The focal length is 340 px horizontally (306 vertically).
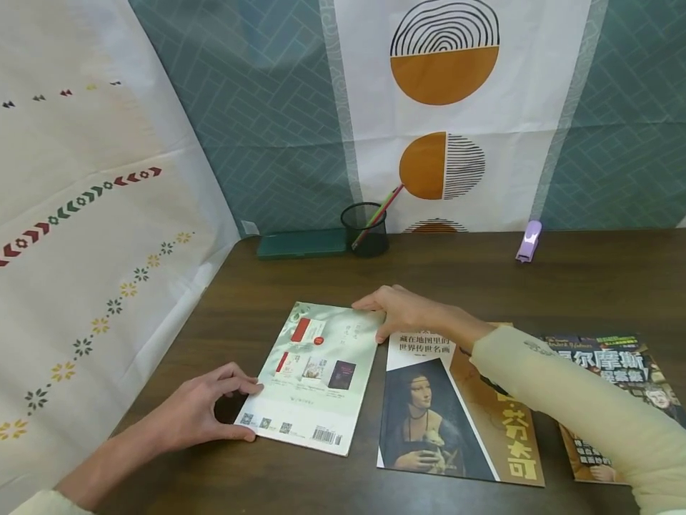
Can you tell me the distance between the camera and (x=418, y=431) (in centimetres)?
42.8

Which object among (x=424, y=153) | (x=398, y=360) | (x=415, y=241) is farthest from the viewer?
(x=415, y=241)

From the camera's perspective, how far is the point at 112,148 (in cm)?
54.1

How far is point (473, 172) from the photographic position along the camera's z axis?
0.595 meters

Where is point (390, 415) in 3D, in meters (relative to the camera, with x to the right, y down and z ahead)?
(0.065, 0.236, 0.451)

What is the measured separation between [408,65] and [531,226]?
364 millimetres

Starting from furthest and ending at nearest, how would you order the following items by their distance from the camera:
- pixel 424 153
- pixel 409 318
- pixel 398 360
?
pixel 424 153
pixel 398 360
pixel 409 318

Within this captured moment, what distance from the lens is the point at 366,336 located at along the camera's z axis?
0.546 metres

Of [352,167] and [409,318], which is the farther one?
[352,167]

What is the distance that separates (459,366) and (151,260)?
568mm

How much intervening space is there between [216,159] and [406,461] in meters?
0.619

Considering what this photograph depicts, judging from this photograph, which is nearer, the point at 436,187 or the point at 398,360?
the point at 398,360

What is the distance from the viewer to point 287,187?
2.239 feet

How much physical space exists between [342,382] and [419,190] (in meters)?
0.399

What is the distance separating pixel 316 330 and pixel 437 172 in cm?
37.8

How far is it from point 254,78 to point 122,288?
16.61 inches

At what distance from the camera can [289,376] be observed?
1.711 feet

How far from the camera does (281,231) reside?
31.11 inches

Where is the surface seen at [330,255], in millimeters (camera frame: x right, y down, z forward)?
(-25, -6, 713)

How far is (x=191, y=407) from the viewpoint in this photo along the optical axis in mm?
435

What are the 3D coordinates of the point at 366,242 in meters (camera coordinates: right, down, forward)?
(0.052, -0.036, 0.703)

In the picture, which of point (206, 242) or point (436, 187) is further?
point (206, 242)

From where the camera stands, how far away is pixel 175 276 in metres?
0.689
